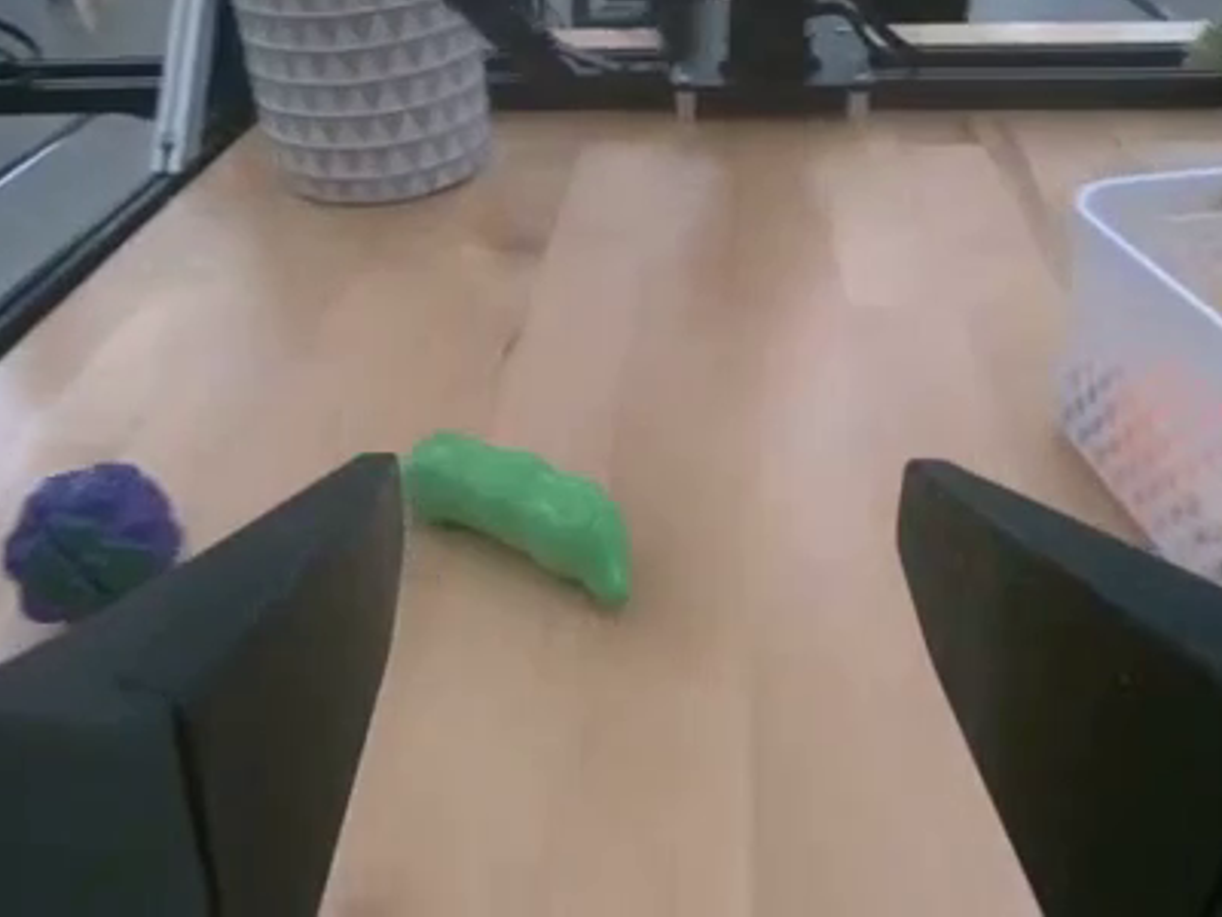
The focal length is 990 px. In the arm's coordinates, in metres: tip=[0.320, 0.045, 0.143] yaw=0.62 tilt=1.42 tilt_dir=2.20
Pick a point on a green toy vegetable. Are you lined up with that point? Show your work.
Green toy vegetable: pixel (481, 487)
Spot straight below the gripper: below the image
Offset right in the image ≈ -0.042 m
Offset up in the image ≈ 0.168 m
Image right, in the arm's axes = (cos(yaw), sin(yaw)) = (cos(0.62), sin(0.62)) = (0.814, 0.581)
Image up, in the arm's axes = (-sin(yaw), cos(yaw)) = (-0.581, 0.814)
Move = offset right * image right + offset up * image up = -0.042 * (0.814, 0.581) + 0.168 * (-0.581, 0.814) = (-0.132, 0.112) m
Goal = tip + move = (0.320, 0.045) + (-0.132, 0.112) = (0.188, 0.157) m
Distance to move = sqrt((-0.132)^2 + 0.112^2) = 0.173 m
Lined up (within 0.02 m)? 0.173 >= 0.02, so no
